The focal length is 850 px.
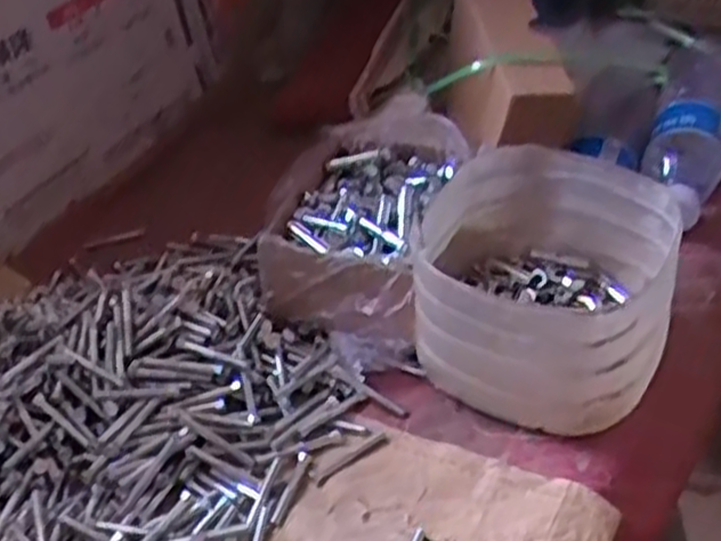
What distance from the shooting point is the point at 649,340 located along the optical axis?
19.85 inches

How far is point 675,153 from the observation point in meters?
0.68

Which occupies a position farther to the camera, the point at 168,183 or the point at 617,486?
the point at 168,183

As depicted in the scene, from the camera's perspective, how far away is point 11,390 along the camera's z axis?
57.3cm

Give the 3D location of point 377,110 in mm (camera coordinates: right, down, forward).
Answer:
(16, -156, 834)

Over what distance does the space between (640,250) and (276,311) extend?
0.848 ft

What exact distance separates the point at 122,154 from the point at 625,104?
19.24 inches

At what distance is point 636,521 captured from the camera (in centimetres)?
53.4

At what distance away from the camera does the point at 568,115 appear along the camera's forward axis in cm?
65.6

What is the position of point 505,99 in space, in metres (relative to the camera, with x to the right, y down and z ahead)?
(0.108, -0.127, 0.638)

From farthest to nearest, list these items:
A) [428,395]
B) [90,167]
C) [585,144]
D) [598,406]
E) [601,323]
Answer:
[90,167]
[585,144]
[428,395]
[598,406]
[601,323]

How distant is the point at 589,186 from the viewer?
57.8 centimetres

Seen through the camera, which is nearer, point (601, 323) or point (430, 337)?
point (601, 323)

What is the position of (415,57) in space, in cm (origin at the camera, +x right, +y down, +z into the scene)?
(5.5, -21.4, 86.0)

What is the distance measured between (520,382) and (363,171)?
9.24 inches

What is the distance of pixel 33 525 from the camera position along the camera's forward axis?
518mm

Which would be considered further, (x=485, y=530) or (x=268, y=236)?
(x=268, y=236)

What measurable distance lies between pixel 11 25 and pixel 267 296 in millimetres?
319

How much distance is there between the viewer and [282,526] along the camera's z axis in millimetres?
521

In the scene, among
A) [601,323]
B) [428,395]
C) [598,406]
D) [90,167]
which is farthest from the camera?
[90,167]

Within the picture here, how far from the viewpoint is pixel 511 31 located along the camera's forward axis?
0.68 m

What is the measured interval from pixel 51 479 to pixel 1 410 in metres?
0.06

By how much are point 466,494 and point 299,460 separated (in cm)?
11.1
